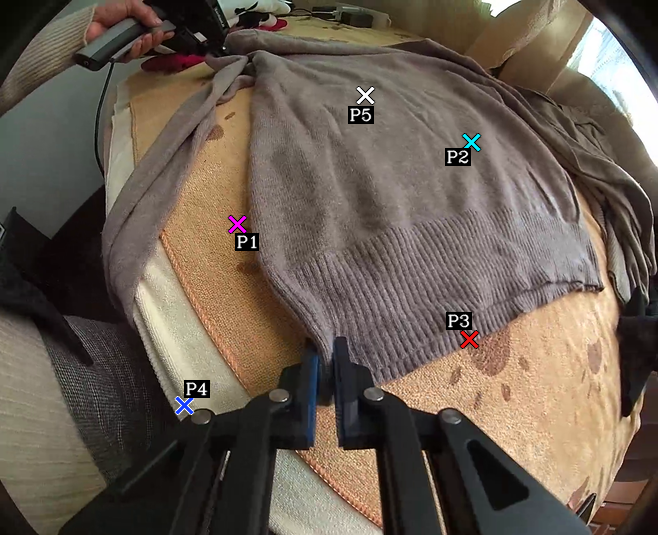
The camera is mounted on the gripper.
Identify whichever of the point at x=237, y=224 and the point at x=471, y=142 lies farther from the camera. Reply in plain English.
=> The farther one is the point at x=471, y=142.
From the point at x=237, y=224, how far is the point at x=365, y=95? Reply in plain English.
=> Just about 18.4 centimetres.
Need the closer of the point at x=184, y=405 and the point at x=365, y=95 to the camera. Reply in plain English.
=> Should be the point at x=184, y=405.
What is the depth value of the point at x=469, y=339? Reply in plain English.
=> Estimated at 12.3 centimetres.
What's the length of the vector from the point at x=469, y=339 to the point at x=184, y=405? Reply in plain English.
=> Around 16.3 centimetres.
